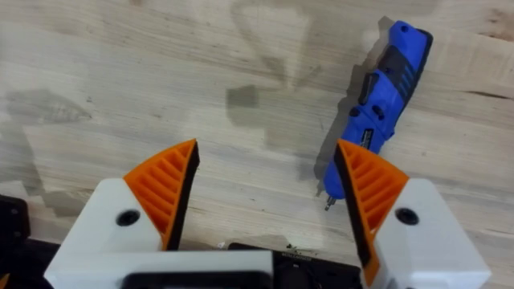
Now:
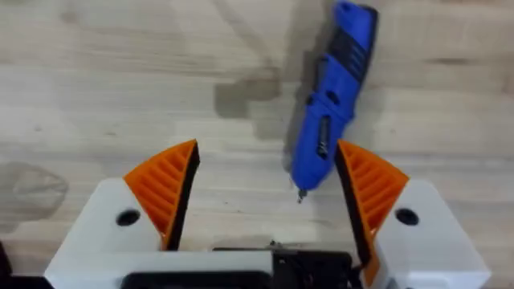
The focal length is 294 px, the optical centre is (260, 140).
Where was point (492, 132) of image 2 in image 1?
out of view
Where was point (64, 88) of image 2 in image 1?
[121, 67]
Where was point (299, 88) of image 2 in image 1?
[343, 99]
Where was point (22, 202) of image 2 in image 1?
[57, 171]
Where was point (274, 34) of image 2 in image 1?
[328, 45]
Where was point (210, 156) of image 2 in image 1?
[246, 151]
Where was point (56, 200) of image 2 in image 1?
[90, 173]
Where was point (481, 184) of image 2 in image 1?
[502, 217]
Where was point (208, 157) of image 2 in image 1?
[244, 152]
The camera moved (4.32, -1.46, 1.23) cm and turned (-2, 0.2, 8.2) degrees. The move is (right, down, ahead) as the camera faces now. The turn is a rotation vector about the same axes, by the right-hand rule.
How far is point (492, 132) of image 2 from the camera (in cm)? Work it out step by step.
In image 1: out of view, so can't triangulate
Depth by eye ≈ 35.3 cm
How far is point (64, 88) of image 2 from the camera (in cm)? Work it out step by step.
In image 1: (121, 67)
Lens distortion: small
Corrected for the turn = (121, 67) rotated by (2, -0.2, -8.2) degrees = (109, 77)
Parallax in x = 109 - 64 = 45 px
Pixels from centre = 109 - 260 = -151 px
Depth = (focal length * move right - pixels from centre * move ahead) / parallax = (294 * 4.32 - (-151) * 1.23) / 45 = (1270.08 - (-185.73)) / 45 = 1455.81 / 45 = 32.4 cm
